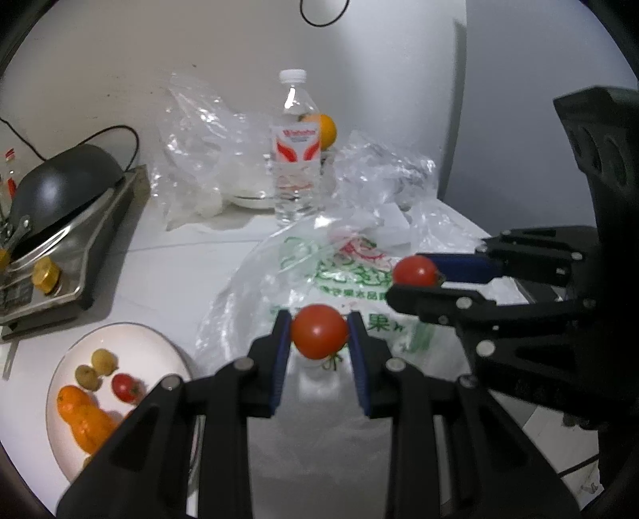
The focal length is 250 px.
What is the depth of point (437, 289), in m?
0.109
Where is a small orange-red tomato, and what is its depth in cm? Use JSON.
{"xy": [318, 330], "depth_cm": 10.6}
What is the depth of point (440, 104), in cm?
66.2
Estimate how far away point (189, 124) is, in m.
0.254
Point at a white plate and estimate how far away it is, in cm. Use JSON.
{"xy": [145, 355], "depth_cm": 16.8}
